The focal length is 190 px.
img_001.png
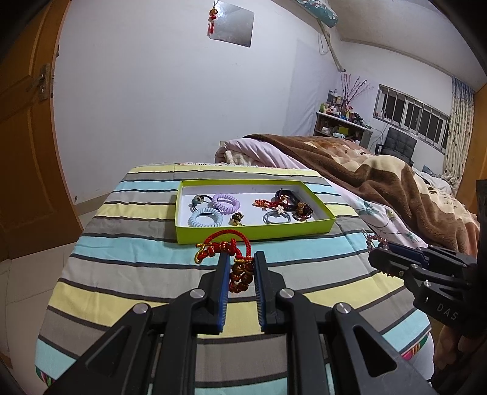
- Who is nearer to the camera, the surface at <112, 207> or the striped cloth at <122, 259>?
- the striped cloth at <122, 259>
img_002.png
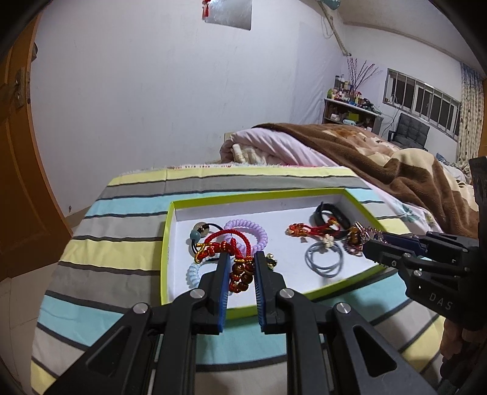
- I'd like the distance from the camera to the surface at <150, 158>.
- ~109.0 centimeters
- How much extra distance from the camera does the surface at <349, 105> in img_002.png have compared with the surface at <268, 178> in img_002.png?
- ~140.0 centimeters
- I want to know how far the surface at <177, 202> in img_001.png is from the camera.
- ~30.5 centimeters
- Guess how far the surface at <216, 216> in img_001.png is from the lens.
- ~31.9 centimeters
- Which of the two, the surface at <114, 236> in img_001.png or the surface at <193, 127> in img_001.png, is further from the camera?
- the surface at <193, 127> in img_001.png
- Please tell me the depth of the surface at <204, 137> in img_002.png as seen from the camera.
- ~126.1 centimeters
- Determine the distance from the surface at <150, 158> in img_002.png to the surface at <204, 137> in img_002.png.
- ~41.3 centimeters
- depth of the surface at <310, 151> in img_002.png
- ~54.7 centimeters
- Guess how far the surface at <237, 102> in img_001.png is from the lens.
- ~139.3 centimeters
